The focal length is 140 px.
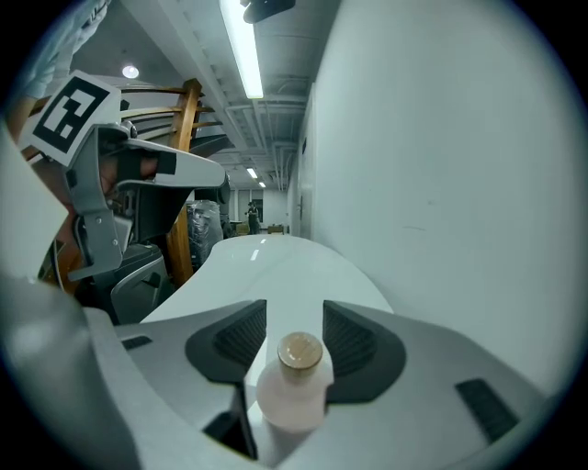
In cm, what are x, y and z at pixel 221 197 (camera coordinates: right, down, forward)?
(-120.3, -59.6, 209.2)

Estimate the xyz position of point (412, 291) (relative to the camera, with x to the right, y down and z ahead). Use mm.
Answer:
(237, 117, 220)

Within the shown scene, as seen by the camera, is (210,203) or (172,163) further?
(210,203)

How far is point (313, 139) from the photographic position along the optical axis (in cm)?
101.8

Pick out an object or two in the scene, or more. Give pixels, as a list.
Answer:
- bottle (292, 397)

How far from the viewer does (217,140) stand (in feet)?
5.250

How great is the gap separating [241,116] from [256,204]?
86.21 inches

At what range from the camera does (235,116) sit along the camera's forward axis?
61.88 inches

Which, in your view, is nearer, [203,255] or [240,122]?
[203,255]

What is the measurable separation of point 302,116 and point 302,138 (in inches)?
15.71

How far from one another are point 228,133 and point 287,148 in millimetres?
1055

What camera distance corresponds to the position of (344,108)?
44.6cm

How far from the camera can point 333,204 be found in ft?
2.185

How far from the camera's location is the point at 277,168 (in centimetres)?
290.3

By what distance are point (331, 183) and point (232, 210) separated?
3.102 m

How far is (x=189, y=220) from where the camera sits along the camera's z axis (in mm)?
1229

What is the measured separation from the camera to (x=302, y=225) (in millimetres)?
1662
